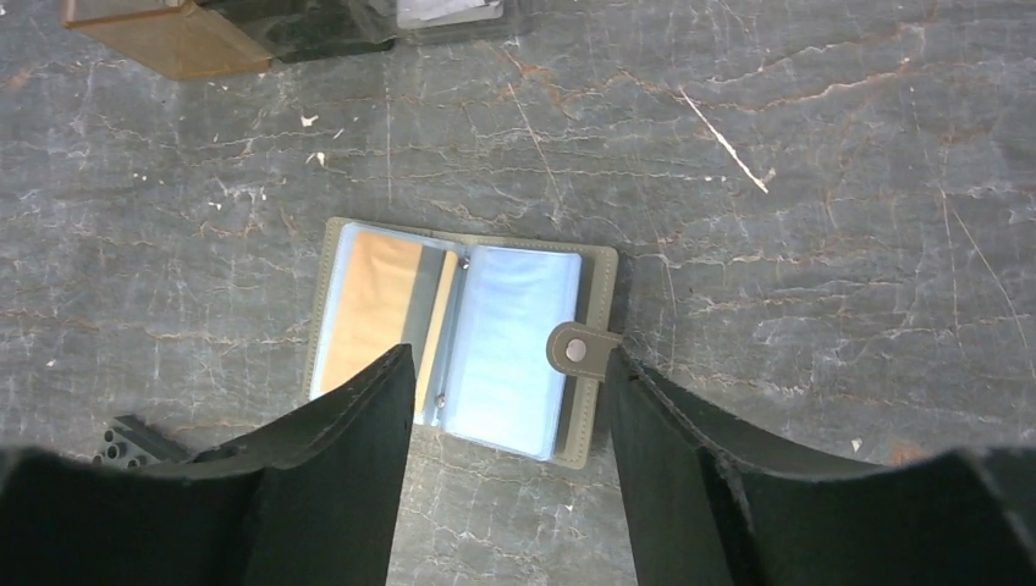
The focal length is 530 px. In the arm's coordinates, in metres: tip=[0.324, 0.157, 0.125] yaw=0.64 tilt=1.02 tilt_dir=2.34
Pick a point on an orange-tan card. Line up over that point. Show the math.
Orange-tan card: at (373, 305)
Spot straight below the gripper: (550, 355)
Gap right in the image ≈ -0.093 m
Gap up in the image ≈ 0.026 m
Image right, in the arm's axes = (cos(yaw), sin(yaw)) = (cos(0.64), sin(0.64)) = (0.802, 0.597)
Image up, in the arm's axes = (-sin(yaw), cos(yaw)) = (-0.597, 0.802)
Move = gap right × image right + gap up × image up = -0.093 × (0.802, 0.597) + 0.026 × (-0.597, 0.802) = (-0.090, -0.035) m
Target = tip + move = (0.324, 0.157) + (-0.090, -0.035) = (0.234, 0.122) m
Length of the move = √((-0.090)² + (-0.035)²) = 0.097 m
Lined up before the move (within 0.02 m)? 0.097 ≥ 0.02, so no
